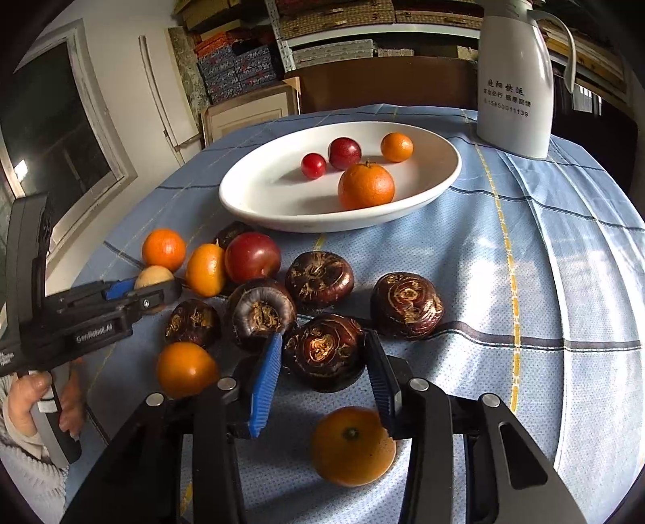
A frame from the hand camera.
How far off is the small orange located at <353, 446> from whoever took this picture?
7.8 centimeters
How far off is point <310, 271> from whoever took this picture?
15.3 centimeters
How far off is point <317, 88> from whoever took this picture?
95.1 centimeters
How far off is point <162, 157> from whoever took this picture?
107.3 centimeters
